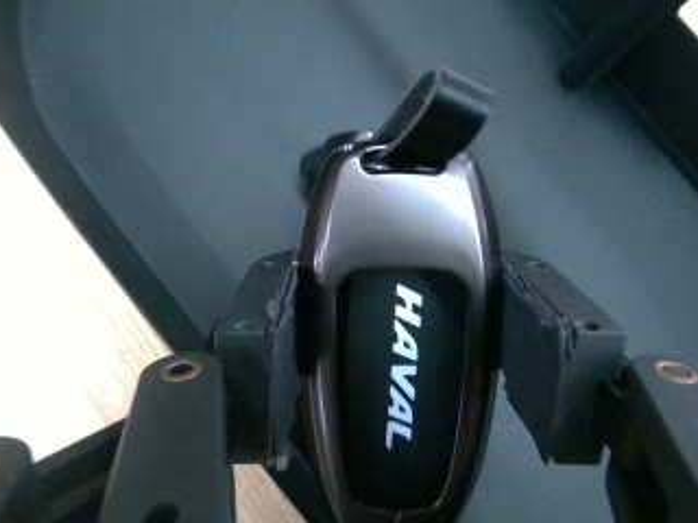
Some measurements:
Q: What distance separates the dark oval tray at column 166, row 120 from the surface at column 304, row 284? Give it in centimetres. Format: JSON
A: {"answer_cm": 8.2}
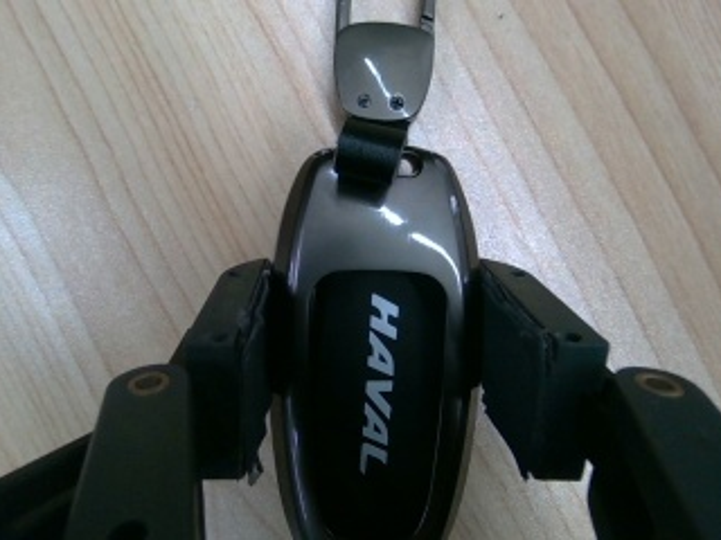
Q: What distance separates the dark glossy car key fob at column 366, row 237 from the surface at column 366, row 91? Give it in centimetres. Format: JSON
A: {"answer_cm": 3.4}
